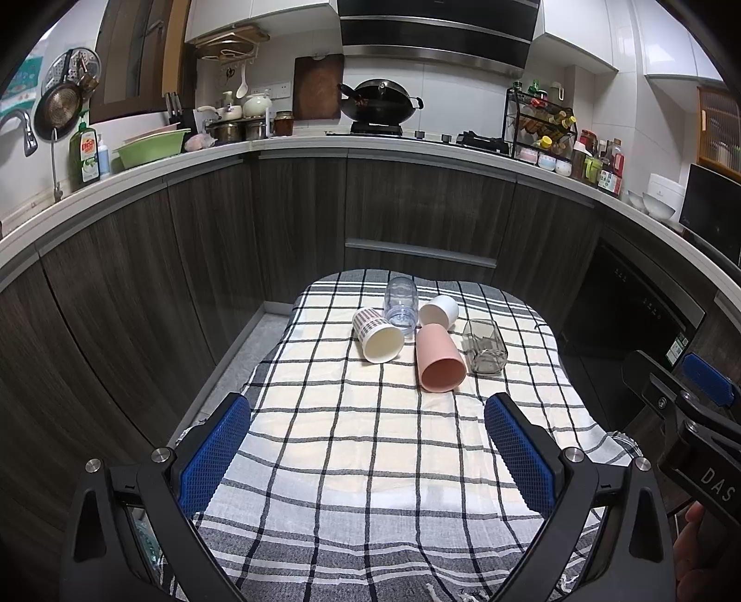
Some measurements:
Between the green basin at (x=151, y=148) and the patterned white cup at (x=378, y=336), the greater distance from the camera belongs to the green basin.
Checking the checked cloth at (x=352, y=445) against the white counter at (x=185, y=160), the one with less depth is the checked cloth.
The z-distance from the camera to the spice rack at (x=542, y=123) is 931 millimeters.
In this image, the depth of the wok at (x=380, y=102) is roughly 873 millimeters.
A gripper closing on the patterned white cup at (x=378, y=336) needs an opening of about 66 millimeters.
